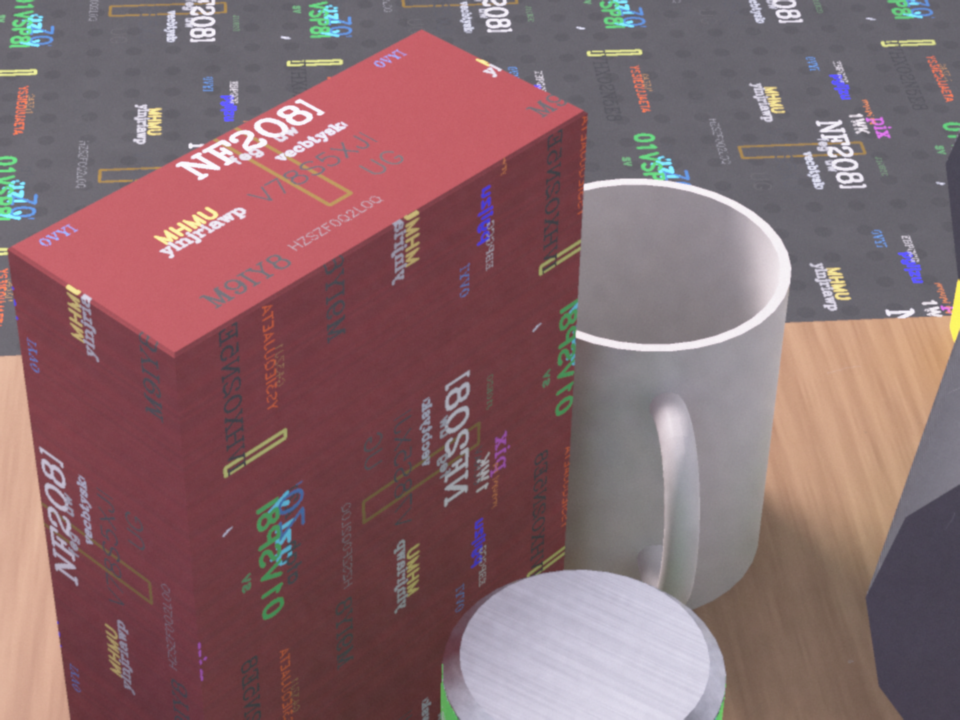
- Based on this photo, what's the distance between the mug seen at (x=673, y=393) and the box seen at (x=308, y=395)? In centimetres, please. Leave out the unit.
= 14.6
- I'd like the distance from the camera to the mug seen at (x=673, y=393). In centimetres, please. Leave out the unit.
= 67.4
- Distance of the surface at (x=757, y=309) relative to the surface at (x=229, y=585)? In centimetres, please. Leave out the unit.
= 22.3
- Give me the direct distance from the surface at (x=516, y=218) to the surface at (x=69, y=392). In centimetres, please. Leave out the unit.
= 12.1
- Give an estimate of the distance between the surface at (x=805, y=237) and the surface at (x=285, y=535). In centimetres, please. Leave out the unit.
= 198.7
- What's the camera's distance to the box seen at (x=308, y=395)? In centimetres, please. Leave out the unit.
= 56.4
